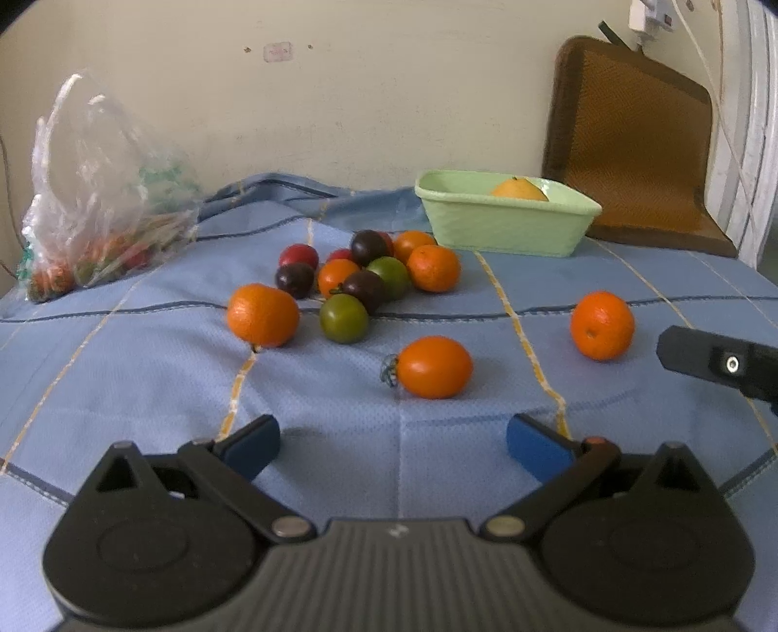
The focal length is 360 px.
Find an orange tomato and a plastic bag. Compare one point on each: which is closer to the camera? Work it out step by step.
Orange tomato: at (333, 272), depth: about 22.6 cm
Plastic bag: at (114, 207), depth: about 27.9 cm
Compare the depths: 22.6 < 27.9
Closer to the camera: orange tomato
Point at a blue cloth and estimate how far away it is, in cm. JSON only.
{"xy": [139, 359], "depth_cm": 18.8}
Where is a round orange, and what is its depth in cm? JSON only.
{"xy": [601, 321], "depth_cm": 17.2}
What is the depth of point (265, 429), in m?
0.120
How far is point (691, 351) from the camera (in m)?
0.109
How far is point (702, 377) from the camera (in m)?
0.105
